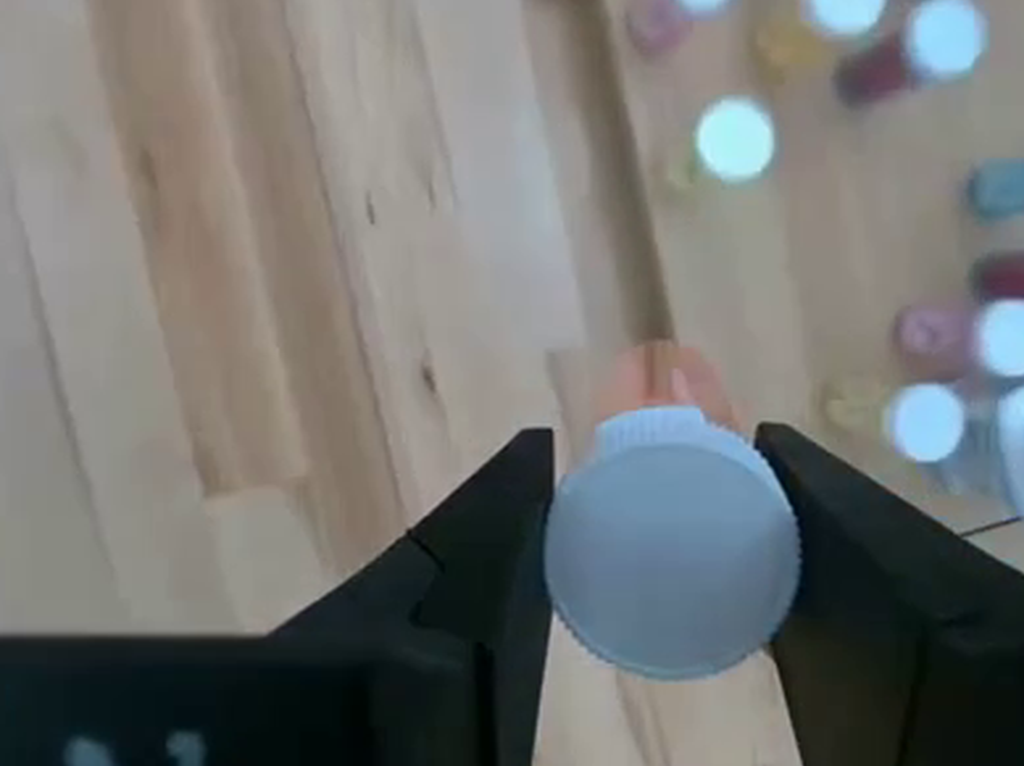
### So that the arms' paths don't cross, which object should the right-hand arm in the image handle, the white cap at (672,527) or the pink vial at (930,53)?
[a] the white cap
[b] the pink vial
b

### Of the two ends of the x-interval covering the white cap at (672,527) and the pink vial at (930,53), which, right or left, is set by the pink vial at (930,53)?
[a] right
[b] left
a

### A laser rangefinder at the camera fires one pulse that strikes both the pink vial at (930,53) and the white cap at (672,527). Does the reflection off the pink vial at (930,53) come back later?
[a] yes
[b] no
a

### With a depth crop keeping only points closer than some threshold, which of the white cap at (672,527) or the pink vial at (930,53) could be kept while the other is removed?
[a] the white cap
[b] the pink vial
a

